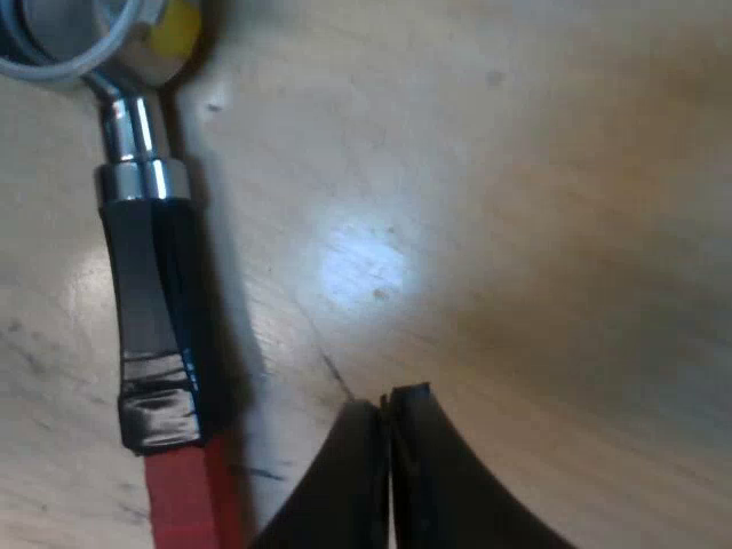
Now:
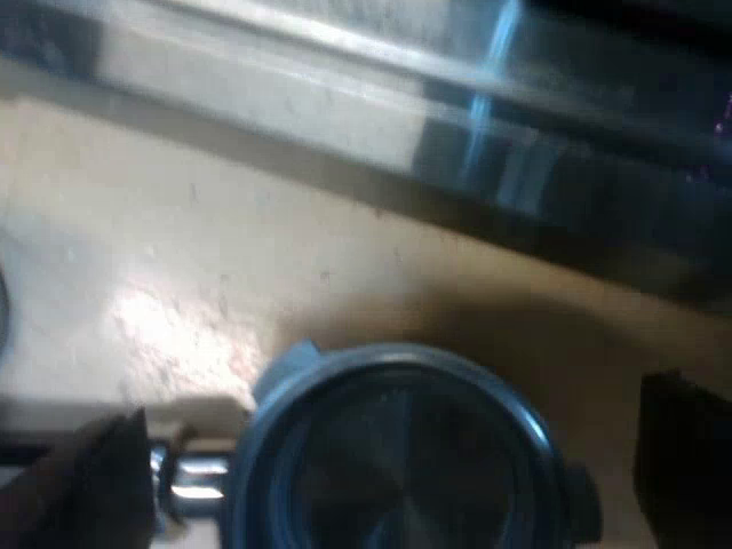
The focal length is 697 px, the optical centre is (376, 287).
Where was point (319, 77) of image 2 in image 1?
out of view
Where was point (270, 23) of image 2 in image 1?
out of view
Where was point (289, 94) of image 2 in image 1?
out of view
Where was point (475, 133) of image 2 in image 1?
out of view
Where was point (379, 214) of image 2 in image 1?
out of view
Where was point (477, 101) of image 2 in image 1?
out of view
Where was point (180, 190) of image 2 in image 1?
out of view
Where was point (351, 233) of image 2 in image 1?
out of view
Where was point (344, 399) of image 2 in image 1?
out of view
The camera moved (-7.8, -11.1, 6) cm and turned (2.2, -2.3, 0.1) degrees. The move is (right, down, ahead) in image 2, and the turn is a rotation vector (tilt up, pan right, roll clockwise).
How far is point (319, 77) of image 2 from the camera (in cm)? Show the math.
In image 1: out of view, so can't triangulate
Estimated depth ≈ 9.6 cm
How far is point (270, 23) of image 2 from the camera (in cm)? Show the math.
In image 1: out of view, so can't triangulate
Estimated depth ≈ 9.7 cm
